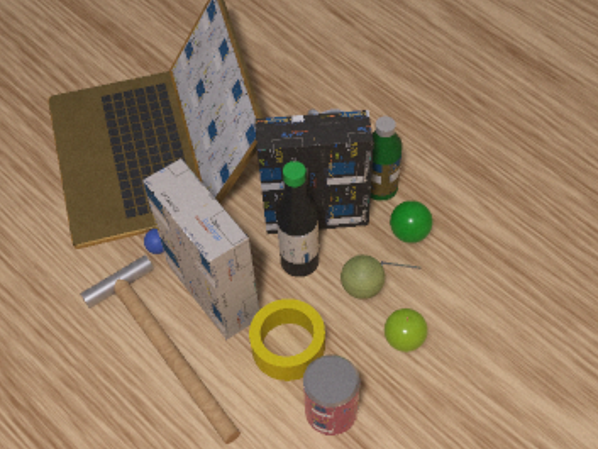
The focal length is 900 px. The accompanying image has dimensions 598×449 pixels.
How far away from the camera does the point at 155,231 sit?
1.387m

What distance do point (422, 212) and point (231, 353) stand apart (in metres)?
0.355

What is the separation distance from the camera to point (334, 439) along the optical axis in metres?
1.234

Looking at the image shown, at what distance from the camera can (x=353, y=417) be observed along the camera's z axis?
1.216m

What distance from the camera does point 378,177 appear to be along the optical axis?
4.593 feet

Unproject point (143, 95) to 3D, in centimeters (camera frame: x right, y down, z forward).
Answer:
(-26.8, -22.1, 157.6)

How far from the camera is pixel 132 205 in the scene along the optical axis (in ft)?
4.747

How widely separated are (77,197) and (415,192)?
54.3 centimetres

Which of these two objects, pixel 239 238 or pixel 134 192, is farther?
pixel 134 192

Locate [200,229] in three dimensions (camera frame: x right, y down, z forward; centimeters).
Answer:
(-12.6, 0.7, 116.7)

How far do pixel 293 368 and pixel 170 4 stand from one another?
80.5 centimetres

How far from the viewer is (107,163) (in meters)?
1.497

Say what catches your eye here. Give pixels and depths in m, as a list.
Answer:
- ball (363, 277): 1.303 m
- laptop (156, 131): 1.530 m
- bottle (385, 160): 1.362 m
- can (331, 393): 1.154 m

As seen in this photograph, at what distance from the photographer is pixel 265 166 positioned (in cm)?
127.9

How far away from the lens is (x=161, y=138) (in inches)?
59.91

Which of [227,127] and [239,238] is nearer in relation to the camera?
[239,238]

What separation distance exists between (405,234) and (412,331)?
0.170 metres
